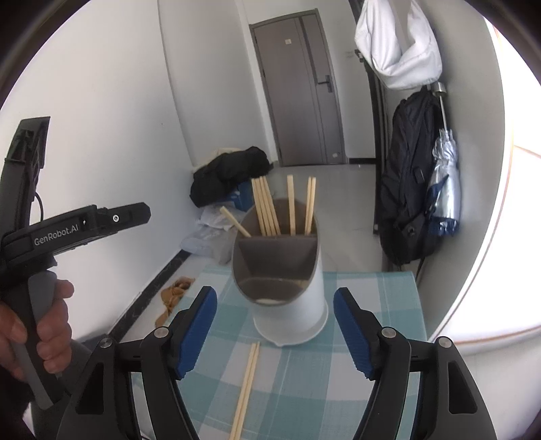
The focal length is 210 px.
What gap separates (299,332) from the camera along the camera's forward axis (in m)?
0.257

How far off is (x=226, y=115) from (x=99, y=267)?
61.43 inches

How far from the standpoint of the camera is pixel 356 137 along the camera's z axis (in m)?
2.121

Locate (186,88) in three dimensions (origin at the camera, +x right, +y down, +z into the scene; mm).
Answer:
(-644, -1044, 1110)

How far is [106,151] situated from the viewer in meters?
0.697

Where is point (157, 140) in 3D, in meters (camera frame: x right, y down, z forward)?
(-0.699, -0.552, 0.985)

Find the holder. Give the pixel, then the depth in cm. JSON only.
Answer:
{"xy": [291, 305], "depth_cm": 22.0}

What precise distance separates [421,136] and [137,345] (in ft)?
1.746

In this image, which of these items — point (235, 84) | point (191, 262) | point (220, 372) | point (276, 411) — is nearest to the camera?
point (276, 411)

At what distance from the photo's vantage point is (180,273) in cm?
115.5

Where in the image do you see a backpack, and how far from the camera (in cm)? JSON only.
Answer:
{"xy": [409, 190], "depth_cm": 40.5}

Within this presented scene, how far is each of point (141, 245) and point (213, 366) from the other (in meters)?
0.961

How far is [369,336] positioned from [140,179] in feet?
3.927

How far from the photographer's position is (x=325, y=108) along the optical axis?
203.7cm

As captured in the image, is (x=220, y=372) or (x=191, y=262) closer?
(x=220, y=372)

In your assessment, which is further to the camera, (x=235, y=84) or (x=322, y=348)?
(x=235, y=84)

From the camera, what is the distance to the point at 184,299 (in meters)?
0.387

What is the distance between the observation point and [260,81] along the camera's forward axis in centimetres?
201.0

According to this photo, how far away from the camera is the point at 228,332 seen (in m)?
0.313

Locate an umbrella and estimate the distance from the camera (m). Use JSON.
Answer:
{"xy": [446, 176], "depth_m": 0.299}
